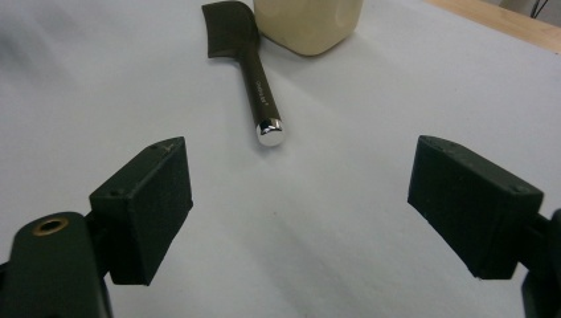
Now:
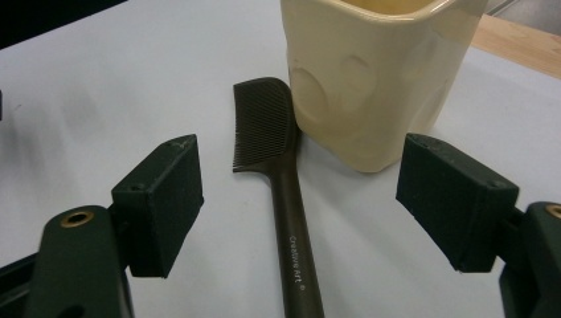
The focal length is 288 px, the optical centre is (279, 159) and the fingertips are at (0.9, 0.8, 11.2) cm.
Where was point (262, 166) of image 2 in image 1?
[231, 51]
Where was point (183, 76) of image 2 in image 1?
out of view
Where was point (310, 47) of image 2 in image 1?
out of view
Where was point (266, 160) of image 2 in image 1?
[234, 47]
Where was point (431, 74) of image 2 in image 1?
out of view
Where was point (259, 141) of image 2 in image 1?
[228, 38]
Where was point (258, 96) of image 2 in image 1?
[224, 12]
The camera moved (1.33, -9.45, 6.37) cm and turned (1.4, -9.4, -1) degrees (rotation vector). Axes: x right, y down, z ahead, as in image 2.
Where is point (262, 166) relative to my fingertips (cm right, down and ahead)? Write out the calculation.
In image 1: (231, 51)
Lens distortion: small
Without the rotation = (231, 51) rotated by (-1.4, 9.4, 1) degrees = (281, 60)
Shift in y = 60 − 166 = -106 px
Pixels from centre = 60 − 159 = -99 px
Depth = (focal length × move down − pixels from centre × move ahead) ÷ shift = (288 × (-9.45) − (-99) × 6.37) ÷ (-106) = (-2721.6 − (-630.63)) ÷ (-106) = -2090.97 ÷ (-106) = 19.7 cm
Right of the camera = (x − centre x) × depth ÷ focal length = (262 − 279) × 19.7 ÷ 288 = -1.2 cm
Down from the camera = (y − centre y) × depth ÷ focal length = (166 − 159) × 19.7 ÷ 288 = 0.5 cm
Offset = (right, down, depth) − fingertips = (-1.2, 0.5, 19.7) − (0.9, 0.8, 11.2) = (-2.1, -0.3, 8.5) cm
Between the fingers? no
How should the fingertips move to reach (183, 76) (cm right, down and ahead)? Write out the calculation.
In image 1: out of view, so can't triangulate
Depth by eye ≈ 29.0 cm
Right of the camera = (x − centre x) × depth ÷ focal length = (183 − 279) × 29.0 ÷ 288 = -9.7 cm
Down from the camera = (y − centre y) × depth ÷ focal length = (76 − 159) × 29.0 ÷ 288 = -8.4 cm
Offset = (right, down, depth) − fingertips = (-9.7, -8.4, 29.0) − (0.9, 0.8, 11.2) = (-10.6, -9.2, 17.8) cm
Between the fingers? no
